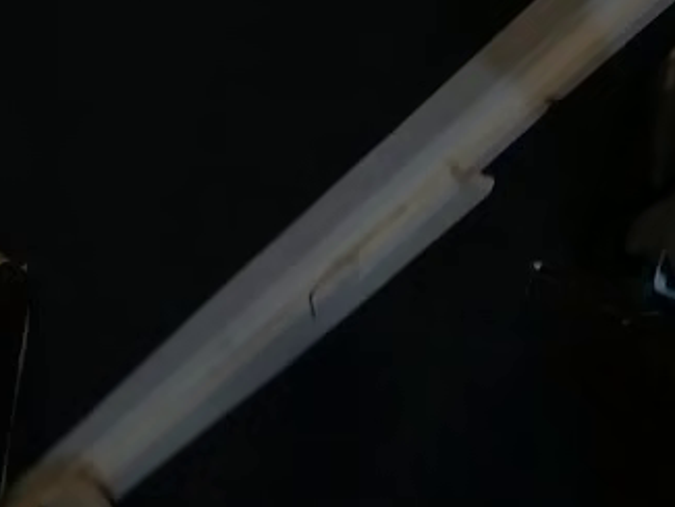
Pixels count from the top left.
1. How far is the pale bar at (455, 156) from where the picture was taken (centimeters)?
55.8 centimeters
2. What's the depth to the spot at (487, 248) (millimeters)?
578 millimeters
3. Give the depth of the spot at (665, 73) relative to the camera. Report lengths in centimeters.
56.7 centimeters
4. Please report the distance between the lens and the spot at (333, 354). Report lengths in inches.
23.2 inches
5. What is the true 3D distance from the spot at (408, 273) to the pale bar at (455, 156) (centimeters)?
8.4 centimeters
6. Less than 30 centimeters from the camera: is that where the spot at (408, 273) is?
nope
